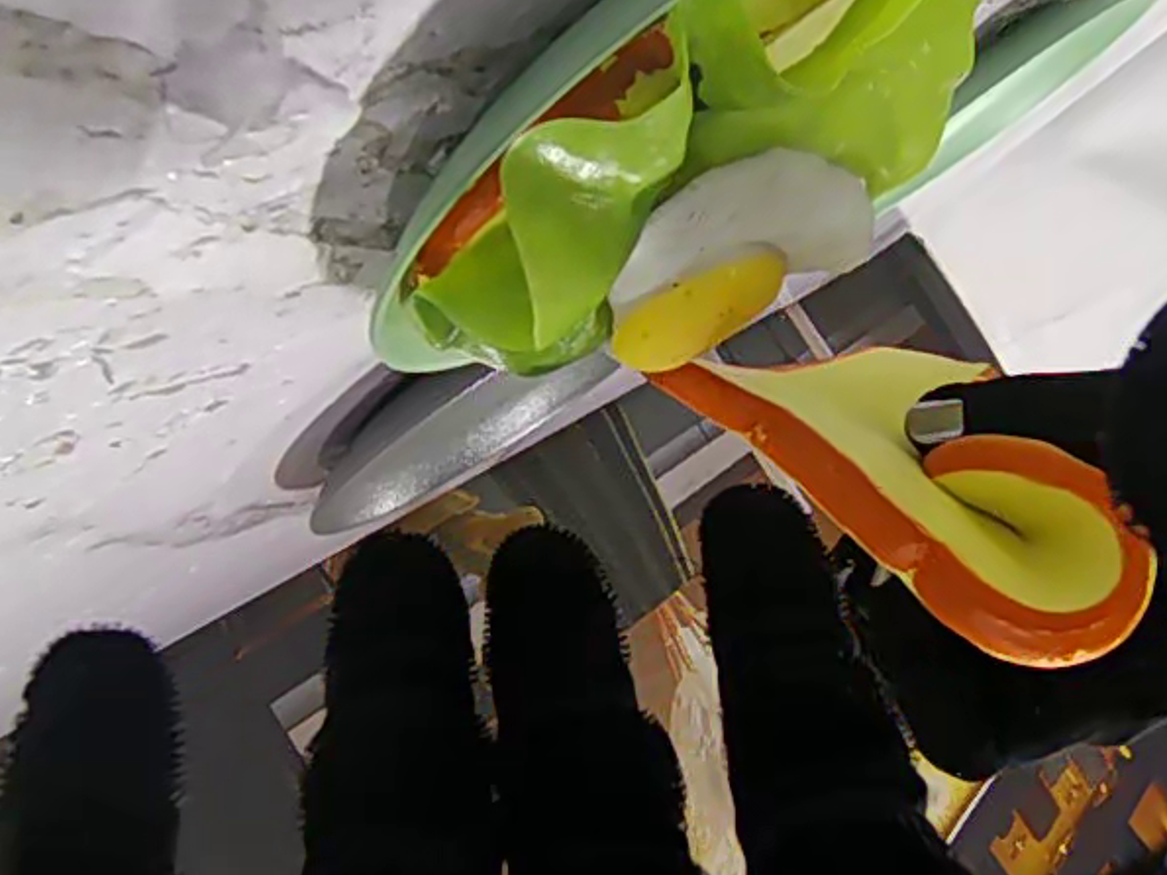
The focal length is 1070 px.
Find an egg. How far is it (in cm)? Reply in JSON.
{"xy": [765, 220], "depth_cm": 22.5}
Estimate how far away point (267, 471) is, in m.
0.361
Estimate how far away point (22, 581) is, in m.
0.308
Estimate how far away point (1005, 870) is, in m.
0.971
